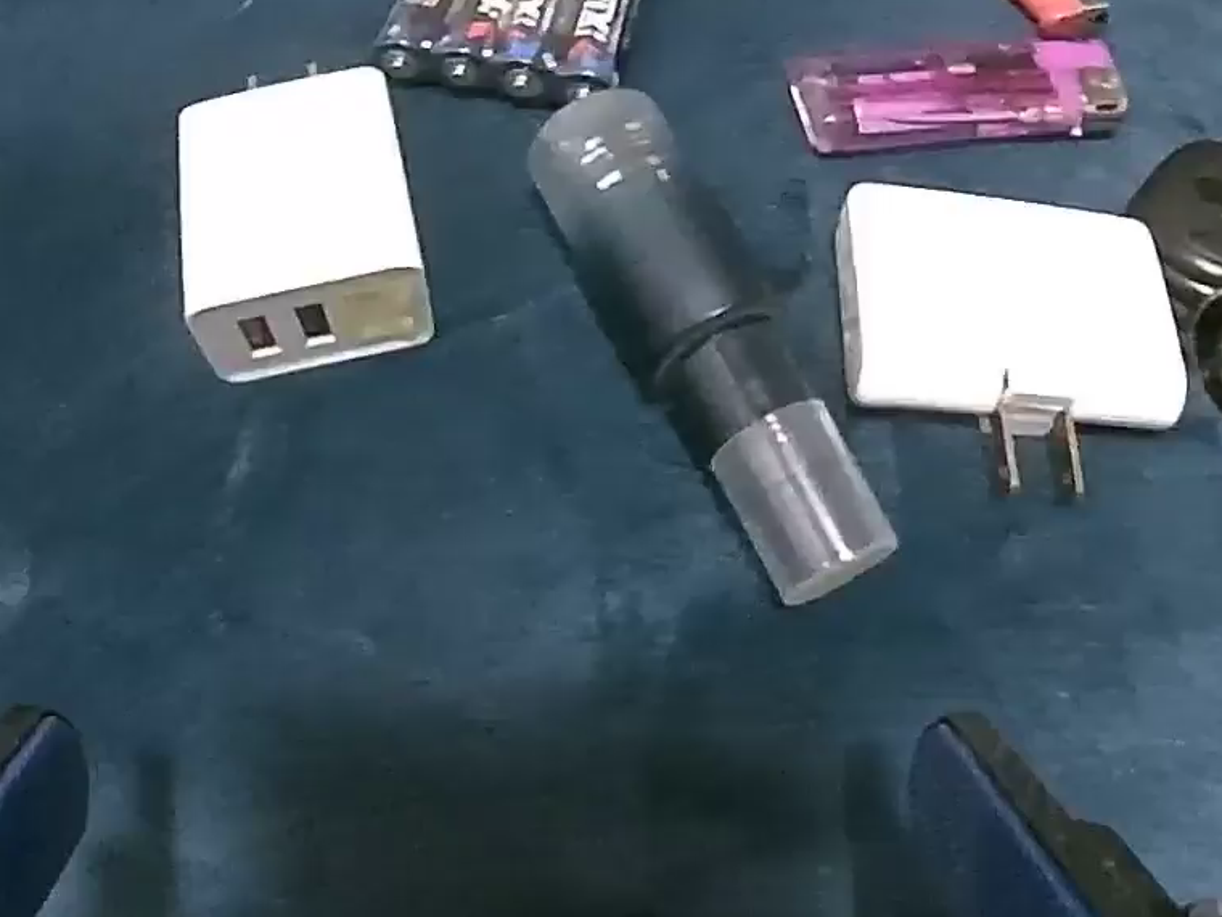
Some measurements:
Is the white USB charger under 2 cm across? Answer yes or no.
no
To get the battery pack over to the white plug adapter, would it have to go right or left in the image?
right
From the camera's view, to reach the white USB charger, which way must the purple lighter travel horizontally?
left
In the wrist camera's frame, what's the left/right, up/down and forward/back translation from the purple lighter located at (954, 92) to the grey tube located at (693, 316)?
left: 6.5 cm / down: 5.4 cm / back: 3.1 cm
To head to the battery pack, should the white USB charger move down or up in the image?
up
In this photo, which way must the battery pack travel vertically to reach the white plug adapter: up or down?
down
